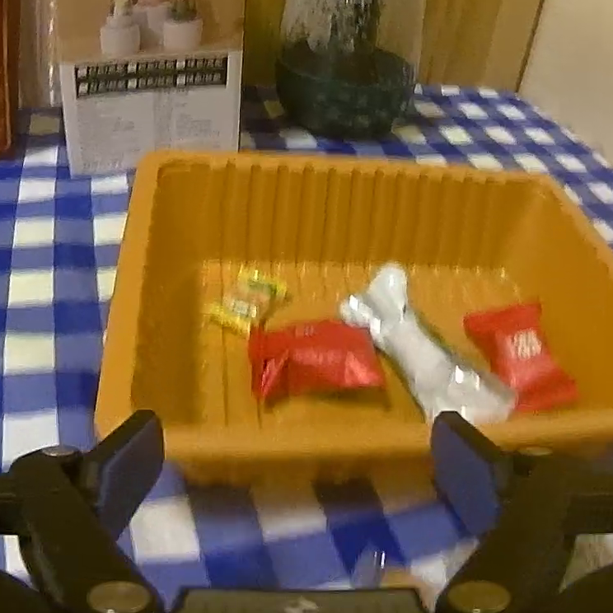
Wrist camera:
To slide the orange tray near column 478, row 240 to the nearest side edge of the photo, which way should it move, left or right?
right

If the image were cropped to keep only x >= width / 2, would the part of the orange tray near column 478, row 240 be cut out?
no

